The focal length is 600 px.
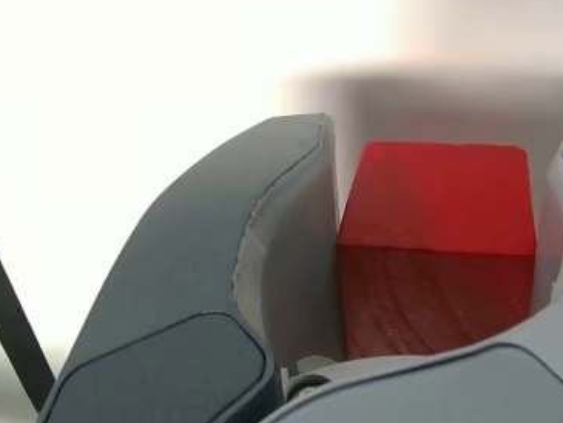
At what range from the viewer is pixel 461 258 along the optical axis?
113 millimetres

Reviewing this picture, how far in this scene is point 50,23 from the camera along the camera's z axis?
0.590 ft

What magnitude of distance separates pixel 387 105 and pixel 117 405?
123 millimetres

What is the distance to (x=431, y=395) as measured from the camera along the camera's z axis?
0.058m

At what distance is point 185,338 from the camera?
0.247 feet

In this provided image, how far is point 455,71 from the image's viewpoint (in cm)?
15.9

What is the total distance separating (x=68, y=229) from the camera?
231mm

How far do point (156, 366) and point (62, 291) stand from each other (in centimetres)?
19.4

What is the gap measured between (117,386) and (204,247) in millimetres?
23

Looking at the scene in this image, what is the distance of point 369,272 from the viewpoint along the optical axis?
0.398 feet

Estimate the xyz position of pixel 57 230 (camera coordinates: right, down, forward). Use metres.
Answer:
(-0.083, 0.007, 0.232)

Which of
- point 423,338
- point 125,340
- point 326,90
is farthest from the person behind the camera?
point 326,90

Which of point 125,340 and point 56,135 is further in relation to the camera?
point 56,135

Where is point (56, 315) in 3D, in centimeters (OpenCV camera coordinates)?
(-9.4, 4.3, 26.3)

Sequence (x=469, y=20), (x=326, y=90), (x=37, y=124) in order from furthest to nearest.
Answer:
(x=37, y=124), (x=326, y=90), (x=469, y=20)

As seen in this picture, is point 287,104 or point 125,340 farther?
point 287,104

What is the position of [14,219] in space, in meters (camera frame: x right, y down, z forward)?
(-0.099, 0.003, 0.234)

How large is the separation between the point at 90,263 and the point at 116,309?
0.545ft

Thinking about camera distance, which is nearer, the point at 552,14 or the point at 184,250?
the point at 184,250

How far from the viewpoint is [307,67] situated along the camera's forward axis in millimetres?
169

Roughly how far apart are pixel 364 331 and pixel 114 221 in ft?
0.402

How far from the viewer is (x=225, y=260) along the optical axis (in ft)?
0.278

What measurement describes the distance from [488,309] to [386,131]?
0.237ft
